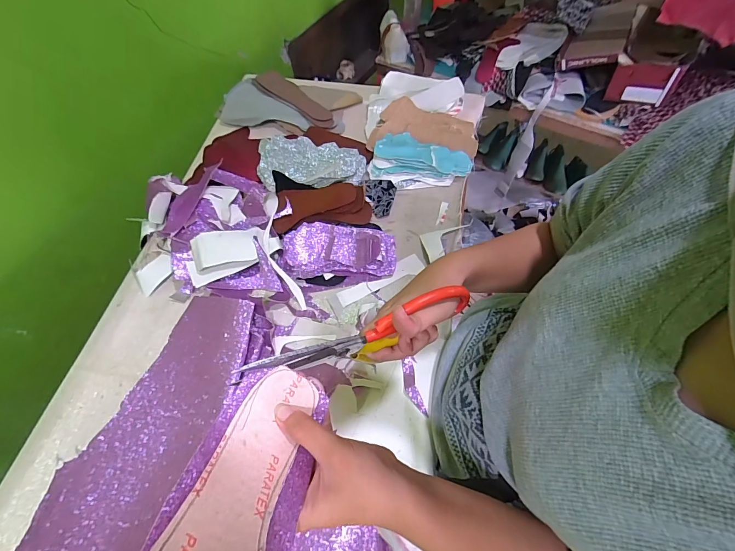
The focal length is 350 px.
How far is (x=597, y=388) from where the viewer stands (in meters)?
0.225

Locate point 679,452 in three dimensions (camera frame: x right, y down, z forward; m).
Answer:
(0.159, 0.090, 0.177)

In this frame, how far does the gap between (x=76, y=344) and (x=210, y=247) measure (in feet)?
2.652

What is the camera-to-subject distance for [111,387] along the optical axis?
56.3cm

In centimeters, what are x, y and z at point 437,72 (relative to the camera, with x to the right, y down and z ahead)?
(22.3, -64.5, 110.0)

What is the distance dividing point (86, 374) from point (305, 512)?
55.4cm

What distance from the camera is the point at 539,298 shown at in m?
0.289

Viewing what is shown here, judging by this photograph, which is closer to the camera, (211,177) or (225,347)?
(225,347)

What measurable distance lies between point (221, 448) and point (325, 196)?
20.90 inches

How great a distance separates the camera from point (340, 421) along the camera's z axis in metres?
0.519

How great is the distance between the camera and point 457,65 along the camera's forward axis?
3.541ft

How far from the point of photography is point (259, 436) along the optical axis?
23.6 cm

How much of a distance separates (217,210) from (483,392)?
57.7cm

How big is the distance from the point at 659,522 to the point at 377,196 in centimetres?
61.6

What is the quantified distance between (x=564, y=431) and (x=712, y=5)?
3.470ft

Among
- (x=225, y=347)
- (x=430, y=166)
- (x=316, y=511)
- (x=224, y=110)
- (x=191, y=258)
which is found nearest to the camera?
(x=316, y=511)

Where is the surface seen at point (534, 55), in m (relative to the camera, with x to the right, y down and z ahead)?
(0.483, -0.638, 1.004)

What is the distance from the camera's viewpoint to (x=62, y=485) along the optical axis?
45.7cm

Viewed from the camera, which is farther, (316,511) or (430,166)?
(430,166)

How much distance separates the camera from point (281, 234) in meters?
0.655

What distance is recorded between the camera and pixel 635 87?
91.7 cm

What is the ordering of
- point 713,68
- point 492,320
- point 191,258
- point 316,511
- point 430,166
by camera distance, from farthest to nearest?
point 713,68 > point 430,166 > point 191,258 > point 492,320 > point 316,511

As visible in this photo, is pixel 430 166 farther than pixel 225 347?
Yes
